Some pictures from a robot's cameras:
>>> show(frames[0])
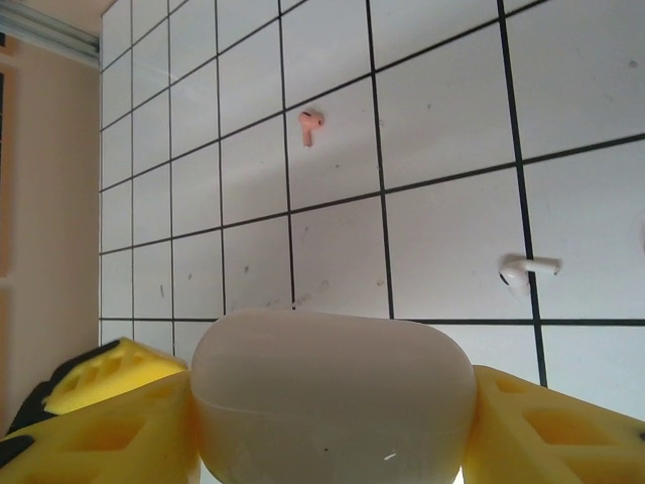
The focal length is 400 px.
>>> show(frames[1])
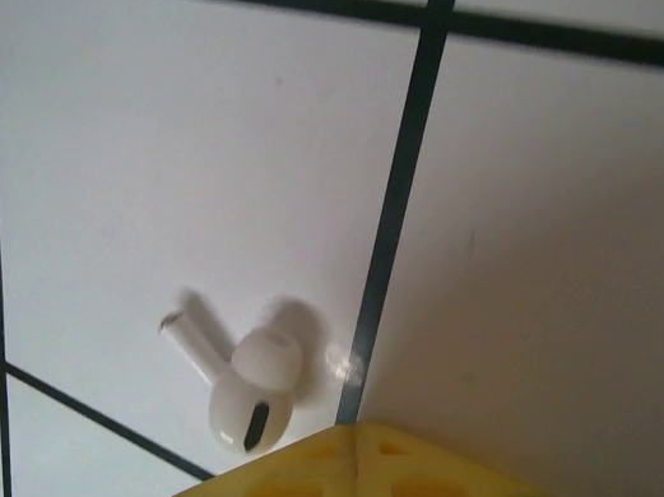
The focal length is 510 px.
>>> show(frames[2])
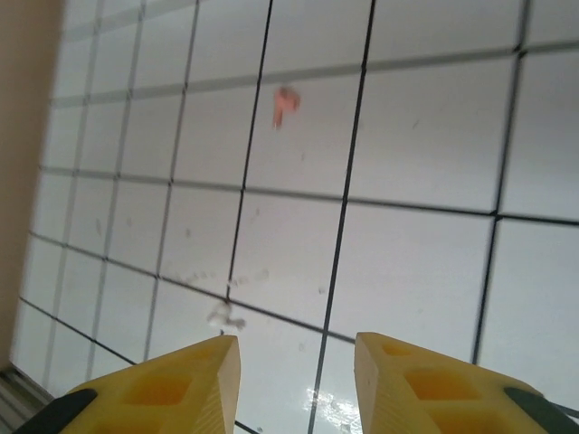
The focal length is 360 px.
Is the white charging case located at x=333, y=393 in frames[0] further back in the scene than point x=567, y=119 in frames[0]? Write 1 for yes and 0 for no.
0
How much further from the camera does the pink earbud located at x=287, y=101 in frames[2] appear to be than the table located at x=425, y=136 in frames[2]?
60 mm
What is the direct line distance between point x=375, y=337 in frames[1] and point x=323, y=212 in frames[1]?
23 mm
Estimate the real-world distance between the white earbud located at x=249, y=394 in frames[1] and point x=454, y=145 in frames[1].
61 mm
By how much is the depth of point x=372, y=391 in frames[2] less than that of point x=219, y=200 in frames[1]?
22 mm
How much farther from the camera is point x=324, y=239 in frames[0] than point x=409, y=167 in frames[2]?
104 mm
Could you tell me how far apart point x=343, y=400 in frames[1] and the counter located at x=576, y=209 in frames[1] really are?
52 mm
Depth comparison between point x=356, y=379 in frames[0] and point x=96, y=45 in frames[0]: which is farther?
point x=96, y=45 in frames[0]
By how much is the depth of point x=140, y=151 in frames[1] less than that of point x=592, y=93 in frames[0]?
128 mm
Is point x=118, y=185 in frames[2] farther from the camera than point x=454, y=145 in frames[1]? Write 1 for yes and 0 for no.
1
